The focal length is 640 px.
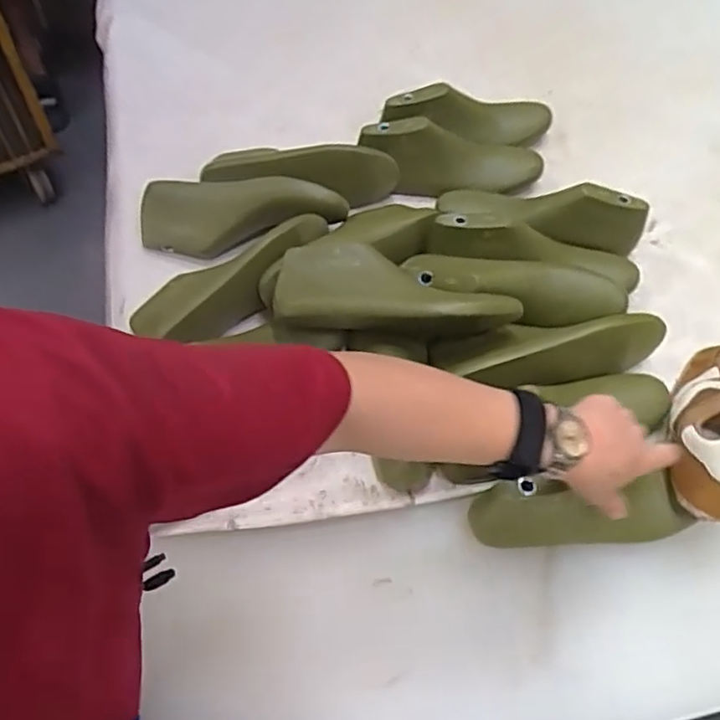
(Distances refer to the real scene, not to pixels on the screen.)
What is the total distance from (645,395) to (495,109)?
1.504 feet

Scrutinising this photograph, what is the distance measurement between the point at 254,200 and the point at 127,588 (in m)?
0.548

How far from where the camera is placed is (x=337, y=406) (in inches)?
15.01

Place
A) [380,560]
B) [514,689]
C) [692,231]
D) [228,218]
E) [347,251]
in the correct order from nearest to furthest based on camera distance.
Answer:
[514,689] → [380,560] → [347,251] → [228,218] → [692,231]

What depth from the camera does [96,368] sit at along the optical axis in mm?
242

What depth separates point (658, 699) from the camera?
537mm

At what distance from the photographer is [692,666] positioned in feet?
1.804

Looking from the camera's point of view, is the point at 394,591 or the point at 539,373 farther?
the point at 539,373

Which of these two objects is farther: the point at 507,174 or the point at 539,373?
the point at 507,174

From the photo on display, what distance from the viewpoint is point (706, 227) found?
85.3cm

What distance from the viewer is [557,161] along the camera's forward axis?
90.8cm

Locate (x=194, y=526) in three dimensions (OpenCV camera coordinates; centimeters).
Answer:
(-15.3, 15.4, 59.4)

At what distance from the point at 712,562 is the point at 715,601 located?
3.4 cm

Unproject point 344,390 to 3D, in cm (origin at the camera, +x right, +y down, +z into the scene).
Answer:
(-0.9, 1.8, 38.7)

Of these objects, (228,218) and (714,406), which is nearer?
(714,406)

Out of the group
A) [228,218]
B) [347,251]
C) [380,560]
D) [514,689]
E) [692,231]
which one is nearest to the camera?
[514,689]

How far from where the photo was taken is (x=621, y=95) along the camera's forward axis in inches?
41.58

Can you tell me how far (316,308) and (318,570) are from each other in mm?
250

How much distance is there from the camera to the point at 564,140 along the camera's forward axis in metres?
0.923

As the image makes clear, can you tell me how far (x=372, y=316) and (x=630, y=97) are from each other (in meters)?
0.733

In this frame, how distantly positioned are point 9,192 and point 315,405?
1.817 m

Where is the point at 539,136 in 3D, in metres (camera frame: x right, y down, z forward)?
(0.254, -0.315, 0.905)

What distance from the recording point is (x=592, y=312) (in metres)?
0.696
